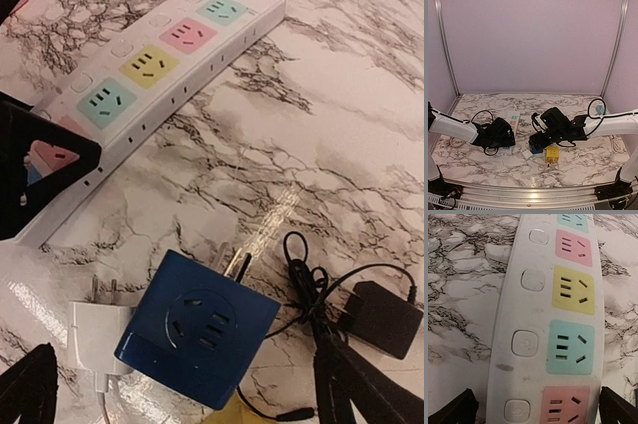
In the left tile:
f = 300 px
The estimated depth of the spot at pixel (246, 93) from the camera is 228 mm.
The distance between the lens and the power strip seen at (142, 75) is 198 mm.
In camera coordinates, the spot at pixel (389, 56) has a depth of 242 mm.
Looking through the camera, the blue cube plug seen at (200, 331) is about 129 mm away.
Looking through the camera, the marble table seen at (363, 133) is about 219 mm away.
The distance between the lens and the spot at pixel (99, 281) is 192 mm.
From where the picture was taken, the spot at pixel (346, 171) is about 211 mm away.
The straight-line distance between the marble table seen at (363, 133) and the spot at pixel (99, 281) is 227 mm.
